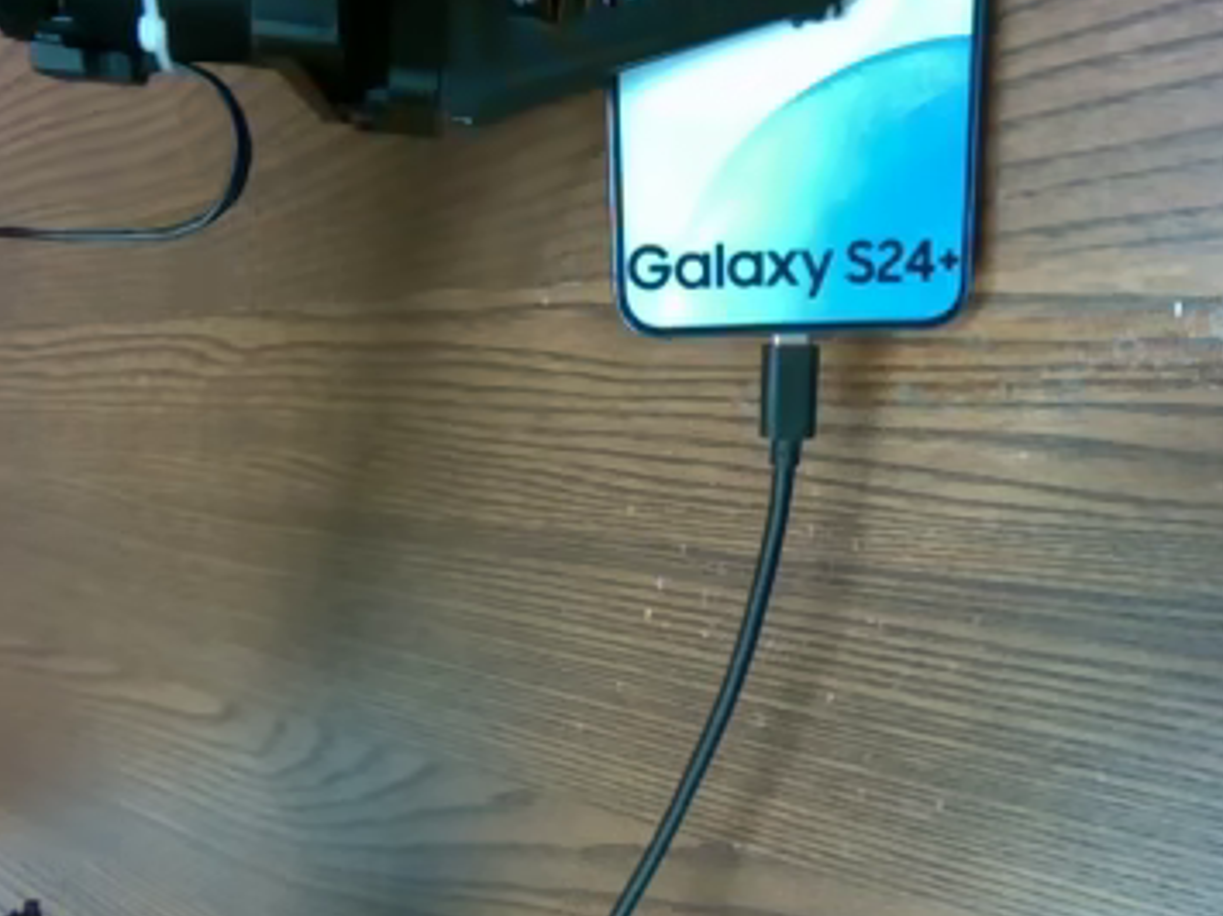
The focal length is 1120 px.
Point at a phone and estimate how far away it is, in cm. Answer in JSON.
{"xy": [790, 132], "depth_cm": 23.3}
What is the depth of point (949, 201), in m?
0.231
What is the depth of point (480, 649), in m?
0.378
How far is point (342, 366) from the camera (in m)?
0.386
